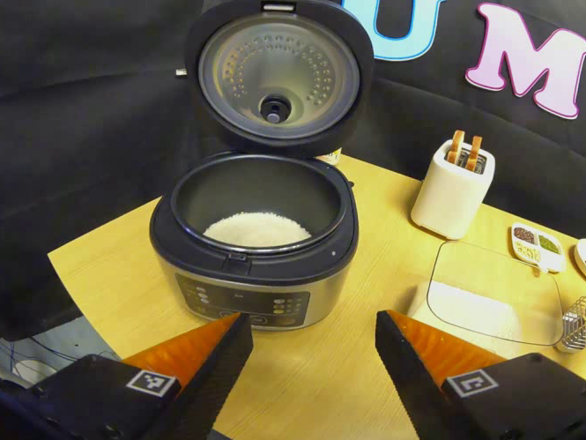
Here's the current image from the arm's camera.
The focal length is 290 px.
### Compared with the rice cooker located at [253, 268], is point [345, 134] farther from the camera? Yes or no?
Yes

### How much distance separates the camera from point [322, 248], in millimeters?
260 mm

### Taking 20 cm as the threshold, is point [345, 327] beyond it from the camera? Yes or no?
Yes

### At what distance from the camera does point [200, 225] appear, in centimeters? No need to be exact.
37 cm

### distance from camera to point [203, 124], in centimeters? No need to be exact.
37 cm

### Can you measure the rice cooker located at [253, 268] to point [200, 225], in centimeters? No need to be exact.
17 cm

